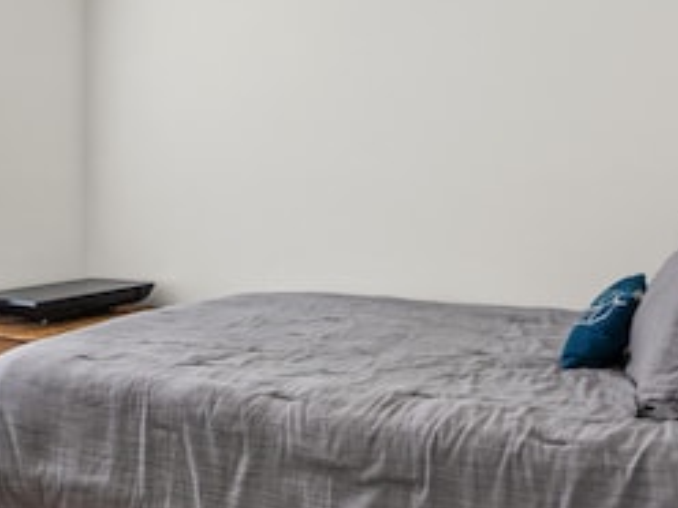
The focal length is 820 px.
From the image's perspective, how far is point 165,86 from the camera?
417 centimetres

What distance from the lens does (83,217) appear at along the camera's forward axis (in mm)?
4416

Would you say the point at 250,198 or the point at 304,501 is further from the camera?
the point at 250,198

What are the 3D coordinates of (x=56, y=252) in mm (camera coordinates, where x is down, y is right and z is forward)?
(-10, -1511, 4222)

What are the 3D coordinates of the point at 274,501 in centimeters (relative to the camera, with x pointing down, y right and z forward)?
(56, -16, 190)

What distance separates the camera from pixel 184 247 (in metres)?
4.18

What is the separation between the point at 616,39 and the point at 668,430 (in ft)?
6.61

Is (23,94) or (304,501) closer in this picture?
(304,501)

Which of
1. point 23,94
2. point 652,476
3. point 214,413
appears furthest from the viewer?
point 23,94

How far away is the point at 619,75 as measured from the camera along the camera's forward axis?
3280mm

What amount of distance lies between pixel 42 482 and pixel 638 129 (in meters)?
2.46

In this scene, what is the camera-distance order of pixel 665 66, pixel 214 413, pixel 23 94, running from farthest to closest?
pixel 23 94 → pixel 665 66 → pixel 214 413

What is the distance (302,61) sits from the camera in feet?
12.6

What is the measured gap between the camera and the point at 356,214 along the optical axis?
148 inches

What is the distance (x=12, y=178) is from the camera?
12.8ft

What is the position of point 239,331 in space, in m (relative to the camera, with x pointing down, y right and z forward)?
(0.26, -0.35, 2.76)

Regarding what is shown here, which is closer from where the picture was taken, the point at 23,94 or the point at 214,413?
the point at 214,413

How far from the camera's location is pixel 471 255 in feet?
11.7

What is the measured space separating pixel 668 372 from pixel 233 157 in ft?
8.69

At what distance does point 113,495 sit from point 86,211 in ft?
8.56

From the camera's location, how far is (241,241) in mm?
4048

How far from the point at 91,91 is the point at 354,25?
5.16ft

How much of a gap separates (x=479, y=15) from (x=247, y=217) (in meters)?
1.43
